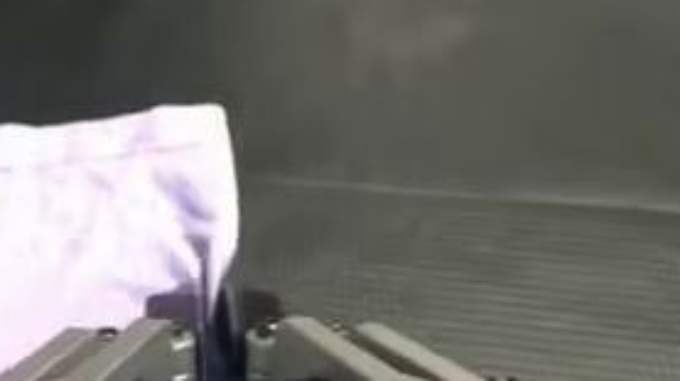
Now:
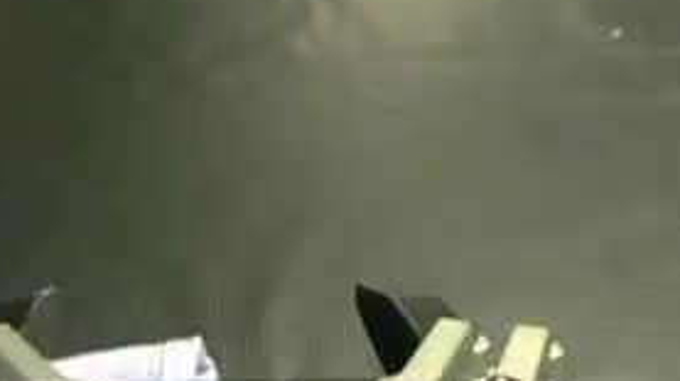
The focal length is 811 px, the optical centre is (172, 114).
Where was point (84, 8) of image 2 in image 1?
[57, 52]
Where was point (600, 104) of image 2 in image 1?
out of view
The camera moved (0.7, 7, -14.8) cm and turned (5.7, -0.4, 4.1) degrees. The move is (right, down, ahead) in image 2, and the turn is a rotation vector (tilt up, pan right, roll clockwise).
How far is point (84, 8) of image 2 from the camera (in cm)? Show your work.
Same point in image 1: (57, 52)
Lens distortion: small
Corrected for the turn = (57, 52) rotated by (-5.7, 0.4, -4.1) degrees = (62, 141)
Parallax in y = 141 − 8 = 133 px
Pixels from centre = 141 − 114 = 27 px
Depth = (focal length × move down − pixels from centre × move ahead) / parallax = (811 × 7 − 27 × (-14.8)) / 133 = (5677 − (-399.6)) / 133 = 6076.6 / 133 = 45.7 cm
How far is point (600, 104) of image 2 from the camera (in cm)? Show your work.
Same point in image 1: out of view, so can't triangulate
Estimated depth ≈ 35.3 cm
